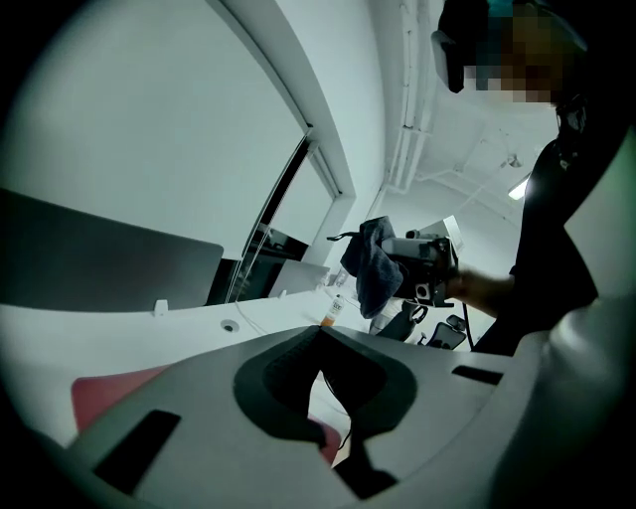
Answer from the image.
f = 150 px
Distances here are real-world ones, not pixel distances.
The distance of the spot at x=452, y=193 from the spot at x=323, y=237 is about 103.7 in.
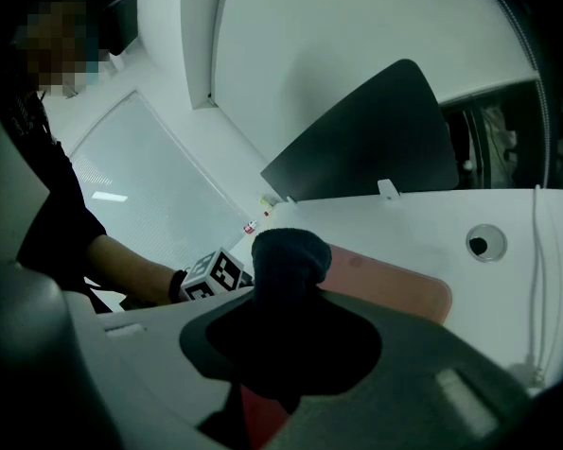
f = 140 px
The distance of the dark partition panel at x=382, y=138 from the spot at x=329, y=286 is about 11.5 in.
